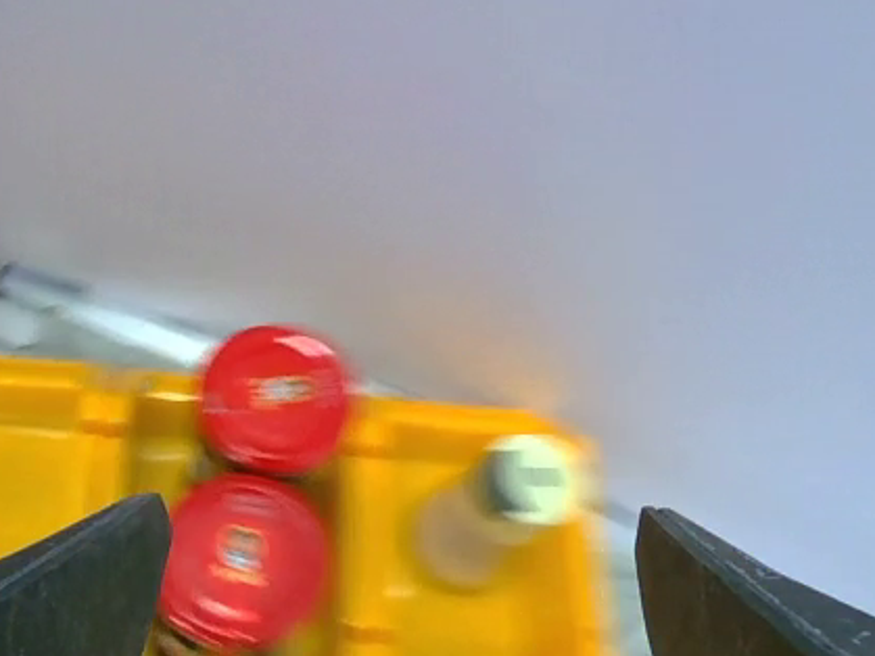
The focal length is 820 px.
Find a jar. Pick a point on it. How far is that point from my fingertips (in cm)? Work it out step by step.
Where the fingertips would meet: pixel (401, 520), depth ~ 14.9 cm
Jar: pixel (272, 385), depth ~ 33.0 cm
Forward = object depth - fingertip depth = 33.0 - 14.9 = 18.1 cm
Right of the fingertips ~ -5.9 cm
Down from the fingertips ~ -3.3 cm
Total distance = sqrt(forward**2 + right**2 + down**2) = sqrt(18.1**2 + (-5.9)**2 + (-3.3)**2) = 19.3 cm
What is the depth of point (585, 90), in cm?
27.5
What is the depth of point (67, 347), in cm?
45.8
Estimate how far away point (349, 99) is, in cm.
30.7
